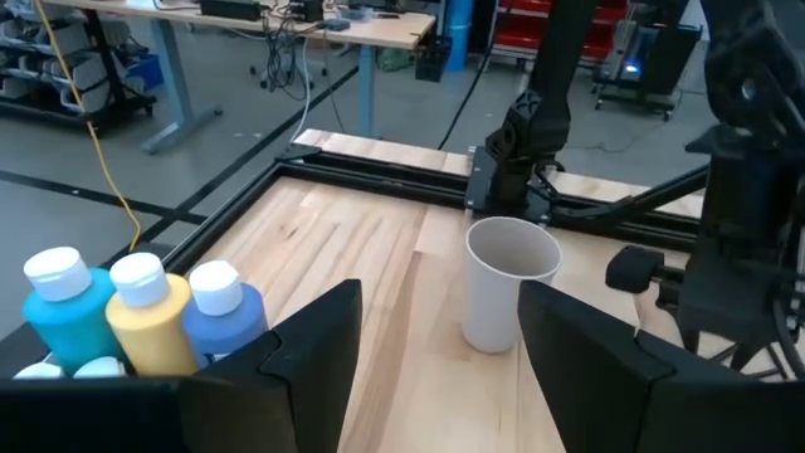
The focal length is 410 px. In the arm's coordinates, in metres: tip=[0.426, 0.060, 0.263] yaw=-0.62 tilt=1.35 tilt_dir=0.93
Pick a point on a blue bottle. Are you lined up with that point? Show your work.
Blue bottle: at (73, 288)
Where the gripper would land if lowered straight down: below the image
Offset right in the image ≈ -0.209 m
Offset up in the image ≈ 0.108 m
Image right, in the arm's axes = (cos(yaw), sin(yaw)) = (cos(-0.62), sin(-0.62)) = (0.814, -0.581)
Image up, in the arm's axes = (-sin(yaw), cos(yaw)) = (0.581, 0.814)
Move = offset right × image right + offset up × image up = -0.209 × (0.814, -0.581) + 0.108 × (0.581, 0.814) = (-0.107, 0.209) m
Target = tip + move = (0.426, 0.060) + (-0.107, 0.209) = (0.319, 0.269) m
Length of the move = √((-0.107)² + 0.209²) = 0.235 m
Lined up (within 0.02 m)? 0.235 ≥ 0.02, so no
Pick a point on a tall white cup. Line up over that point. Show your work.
Tall white cup: at (516, 252)
Where the gripper would land if lowered straight down: below the image
Offset right in the image ≈ 0.109 m
Offset up in the image ≈ 0.242 m
Image right, in the arm's axes = (cos(yaw), sin(yaw)) = (cos(-0.62), sin(-0.62)) = (0.814, -0.581)
Image up, in the arm's axes = (-sin(yaw), cos(yaw)) = (0.581, 0.814)
Move = offset right × image right + offset up × image up = 0.109 × (0.814, -0.581) + 0.242 × (0.581, 0.814) = (0.229, 0.134) m
Target = tip + move = (0.426, 0.060) + (0.229, 0.134) = (0.655, 0.194) m
Length of the move = √(0.229² + 0.134²) = 0.265 m
Lined up already (within 0.02 m)? 0.265 ≥ 0.02, so no
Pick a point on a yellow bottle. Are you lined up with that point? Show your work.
Yellow bottle: at (149, 301)
Where the gripper would land if lowered straight down: below the image
Offset right in the image ≈ -0.160 m
Offset up in the image ≈ 0.104 m
Image right, in the arm's axes = (cos(yaw), sin(yaw)) = (cos(-0.62), sin(-0.62)) = (0.814, -0.581)
Image up, in the arm's axes = (-sin(yaw), cos(yaw)) = (0.581, 0.814)
Move = offset right × image right + offset up × image up = -0.160 × (0.814, -0.581) + 0.104 × (0.581, 0.814) = (-0.070, 0.178) m
Target = tip + move = (0.426, 0.060) + (-0.070, 0.178) = (0.356, 0.238) m
Length of the move = √((-0.070)² + 0.178²) = 0.191 m
Lined up (within 0.02 m)? 0.191 ≥ 0.02, so no
